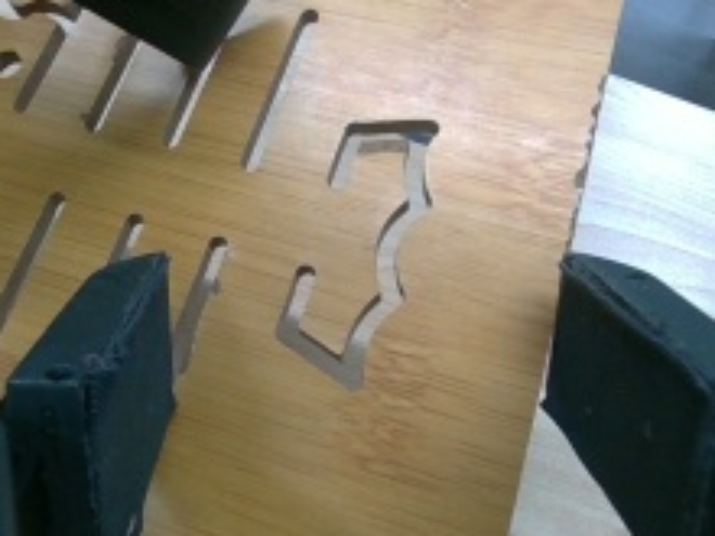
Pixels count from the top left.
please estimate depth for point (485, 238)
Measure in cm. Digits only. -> 9.8
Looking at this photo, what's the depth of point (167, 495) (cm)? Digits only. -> 8.8
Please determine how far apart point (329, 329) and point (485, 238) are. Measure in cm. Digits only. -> 2.5
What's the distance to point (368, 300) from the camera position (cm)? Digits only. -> 9.6
